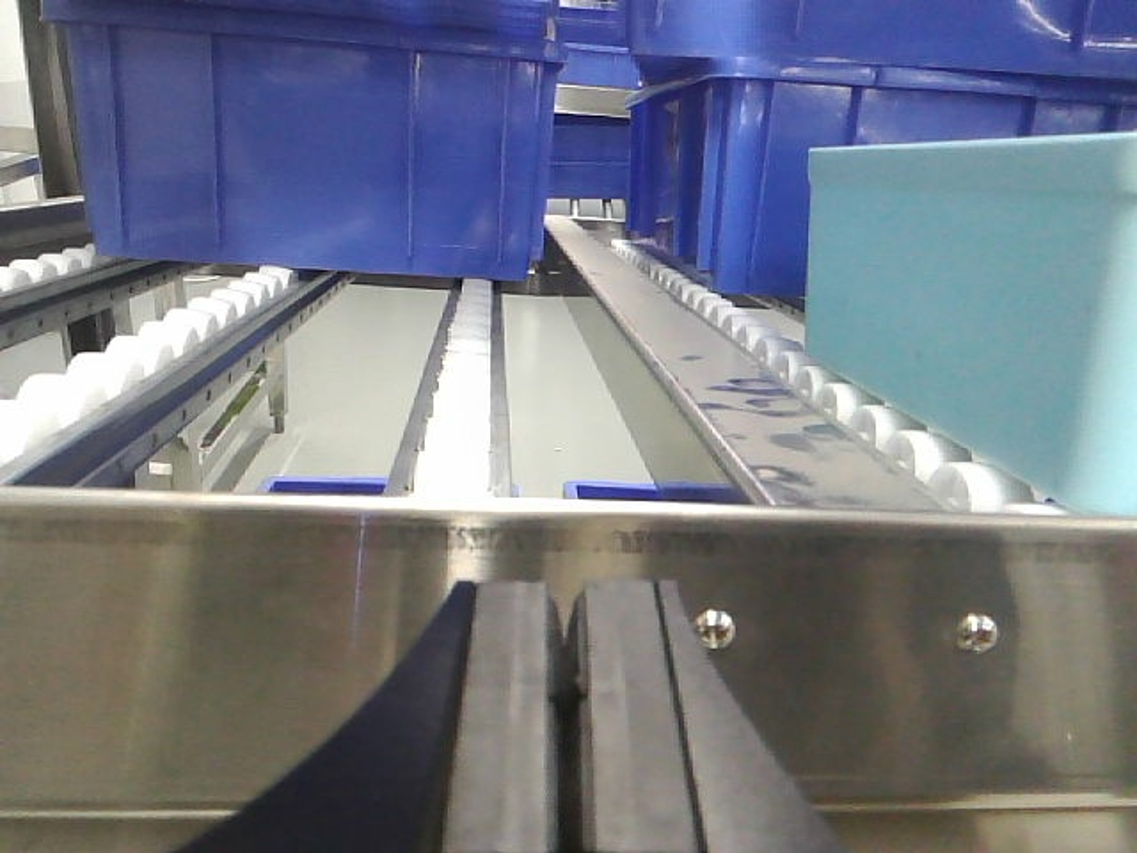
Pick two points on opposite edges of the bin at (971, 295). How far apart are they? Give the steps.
Actual size ~ 10.3 cm
Edge pixels: (971, 141), (971, 452)
Size in pixels = 452 - 141 = 311 px
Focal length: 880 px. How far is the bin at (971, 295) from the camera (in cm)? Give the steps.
Distance from the camera = focal length * actual size / size in pixels = 880 * 10.3 / 311 = 29.1 cm
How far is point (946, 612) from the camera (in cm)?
19.6
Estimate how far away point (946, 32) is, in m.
0.619
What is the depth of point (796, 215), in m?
0.663
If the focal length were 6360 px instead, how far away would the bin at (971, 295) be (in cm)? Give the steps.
Distance from the camera = focal length * actual size / size in pixels = 6360 * 10.3 / 311 = 210.6 cm
